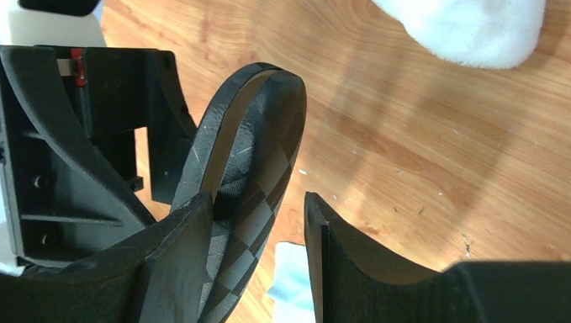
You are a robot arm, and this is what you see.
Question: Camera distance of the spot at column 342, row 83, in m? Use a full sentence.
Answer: From the lens, the spot at column 342, row 83 is about 0.280 meters away.

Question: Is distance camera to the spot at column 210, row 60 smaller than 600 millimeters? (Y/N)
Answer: Y.

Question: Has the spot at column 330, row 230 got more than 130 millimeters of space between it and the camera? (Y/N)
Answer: N.

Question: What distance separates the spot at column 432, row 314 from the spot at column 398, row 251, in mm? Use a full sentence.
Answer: The distance of the spot at column 432, row 314 from the spot at column 398, row 251 is about 232 millimeters.

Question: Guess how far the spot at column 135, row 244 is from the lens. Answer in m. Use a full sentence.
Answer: Looking through the camera, the spot at column 135, row 244 is about 0.088 meters away.

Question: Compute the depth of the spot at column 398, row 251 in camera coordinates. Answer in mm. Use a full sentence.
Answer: The spot at column 398, row 251 sits 255 millimeters from the camera.

